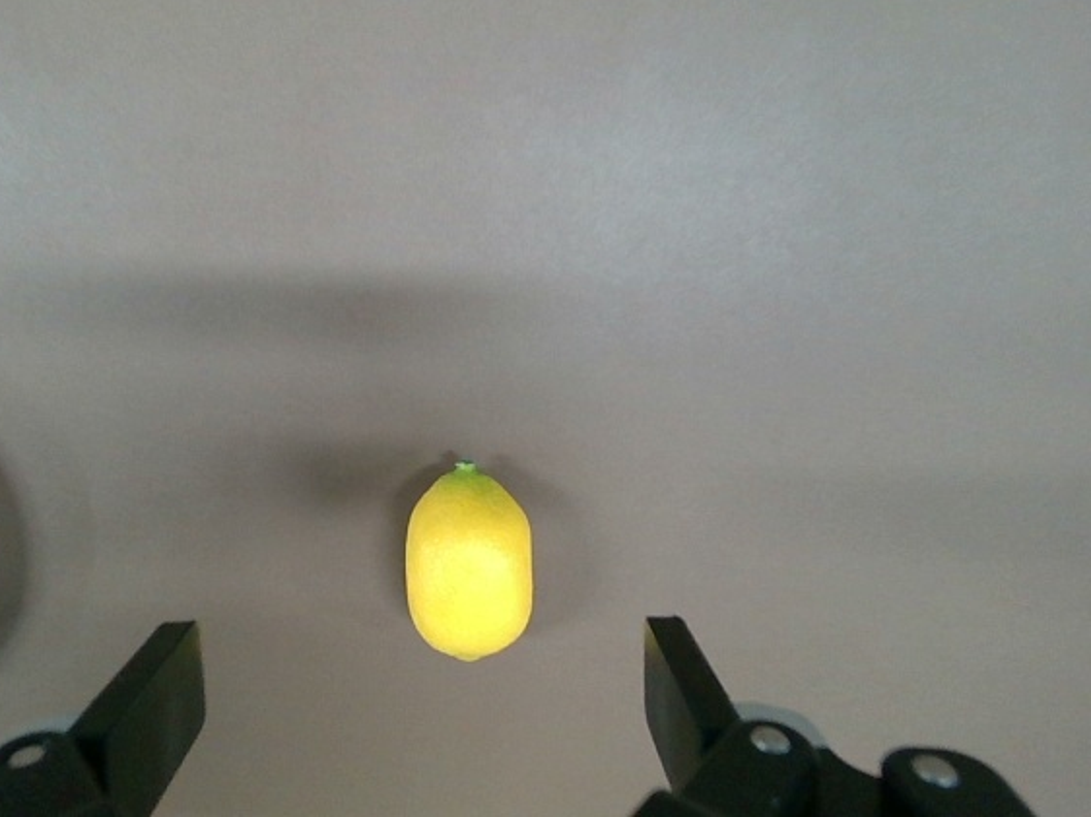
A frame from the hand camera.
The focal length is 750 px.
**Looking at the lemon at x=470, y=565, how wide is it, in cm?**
5.7

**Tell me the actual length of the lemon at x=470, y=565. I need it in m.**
0.088

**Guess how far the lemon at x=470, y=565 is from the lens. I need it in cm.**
32.4

